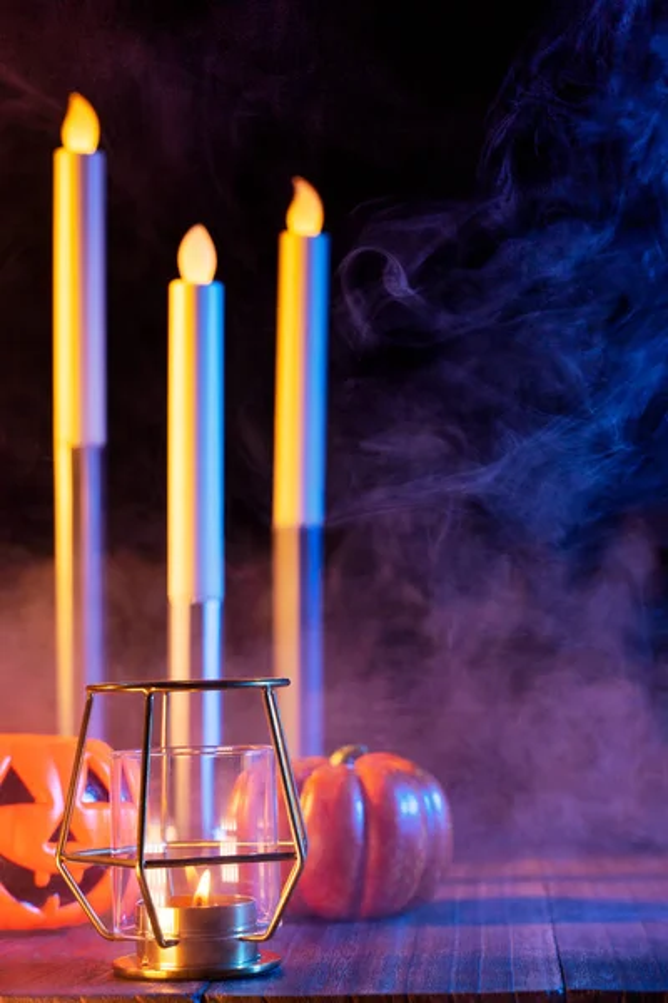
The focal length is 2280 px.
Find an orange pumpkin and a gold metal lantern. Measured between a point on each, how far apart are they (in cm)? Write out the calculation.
Orange pumpkin: pixel (363, 833), depth ≈ 88.5 cm
Gold metal lantern: pixel (191, 843), depth ≈ 78.0 cm
Offset across the image ≈ 6.1 cm
Depth offset = 88.5 - 78.0 = 10.5 cm
Distance = √(offset across the image² + depth offset²) = √(6.1² + 10.5²) = 12.1 cm
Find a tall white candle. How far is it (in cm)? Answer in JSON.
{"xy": [79, 400], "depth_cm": 91.9}
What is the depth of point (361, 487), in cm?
110.2
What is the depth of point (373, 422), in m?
1.10
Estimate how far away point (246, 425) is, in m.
1.11
